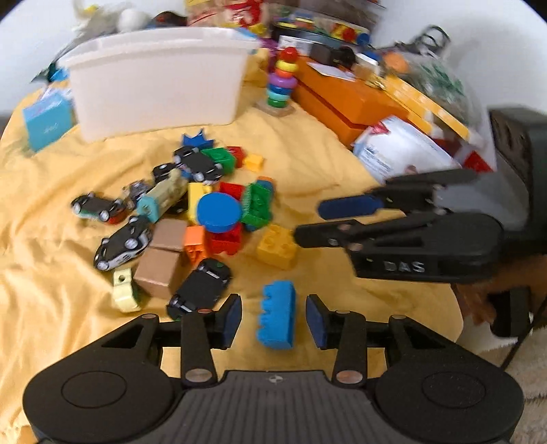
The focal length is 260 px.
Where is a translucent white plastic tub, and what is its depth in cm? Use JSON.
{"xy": [164, 77], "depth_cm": 25.7}
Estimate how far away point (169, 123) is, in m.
0.32
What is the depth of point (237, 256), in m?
0.23
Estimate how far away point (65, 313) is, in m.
0.15
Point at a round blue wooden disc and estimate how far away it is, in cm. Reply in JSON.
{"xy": [219, 211], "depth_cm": 21.4}
